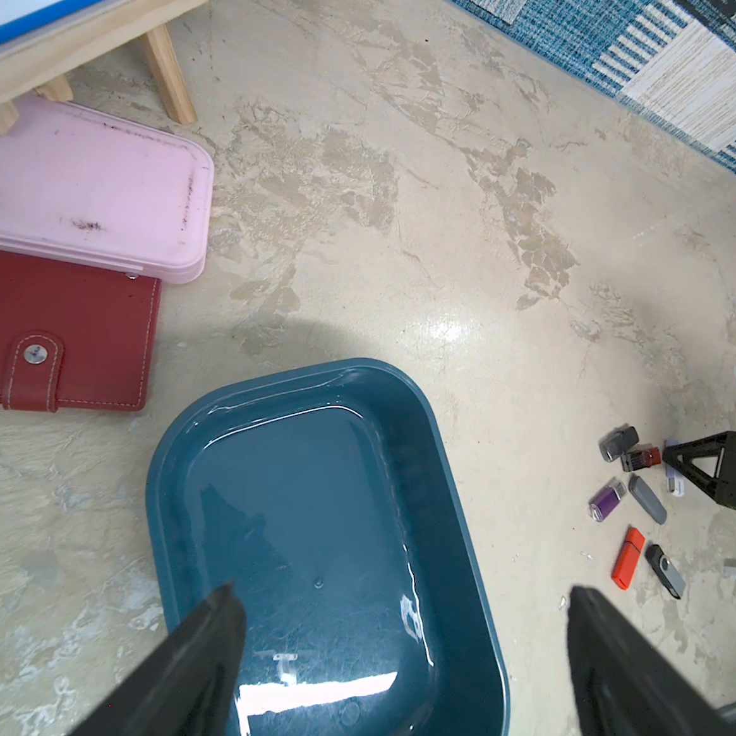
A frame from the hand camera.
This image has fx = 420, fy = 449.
(1) my fingertips and the flat red case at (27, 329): how far apart, in meters? No need to be exact. Reply in plain English.
Solution: Something like 0.25 m.
